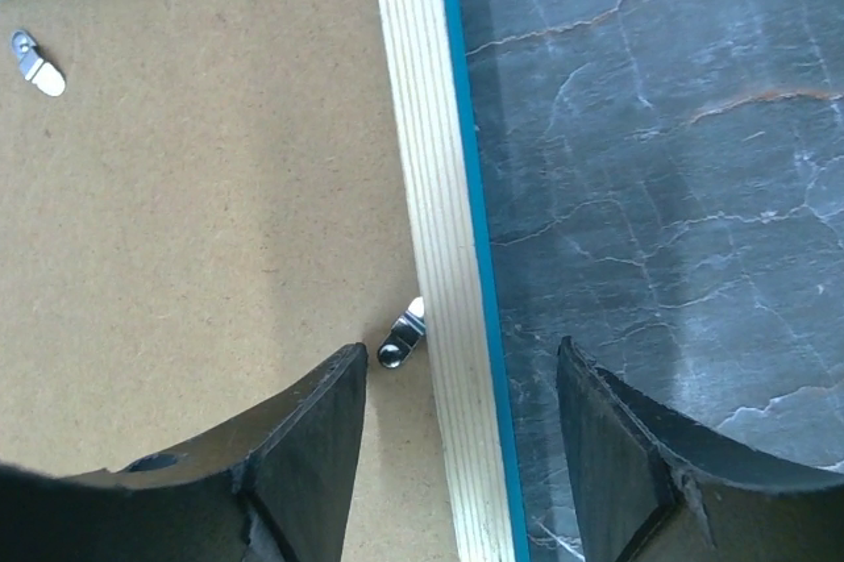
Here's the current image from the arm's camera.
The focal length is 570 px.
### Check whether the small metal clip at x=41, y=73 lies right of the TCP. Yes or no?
No

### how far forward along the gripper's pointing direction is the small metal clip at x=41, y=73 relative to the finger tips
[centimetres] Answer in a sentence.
The small metal clip at x=41, y=73 is 7.1cm ahead.

